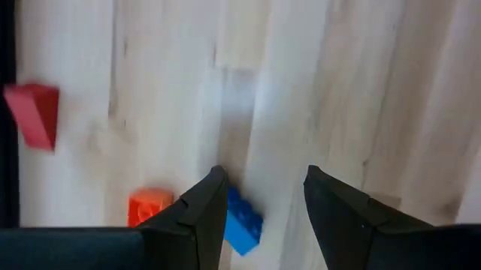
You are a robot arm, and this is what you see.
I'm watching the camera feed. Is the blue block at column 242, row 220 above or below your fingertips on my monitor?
Below
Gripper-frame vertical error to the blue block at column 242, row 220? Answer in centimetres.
7.1 down
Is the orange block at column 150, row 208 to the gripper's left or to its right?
left
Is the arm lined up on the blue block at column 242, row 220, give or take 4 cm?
No
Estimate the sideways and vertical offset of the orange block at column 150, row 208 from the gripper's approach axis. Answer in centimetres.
8.8 to the left, 7.1 down
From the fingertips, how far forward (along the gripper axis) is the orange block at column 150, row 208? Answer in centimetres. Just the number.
7.5
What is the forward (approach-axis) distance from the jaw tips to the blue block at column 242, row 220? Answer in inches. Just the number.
2.4
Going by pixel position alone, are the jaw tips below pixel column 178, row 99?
Yes
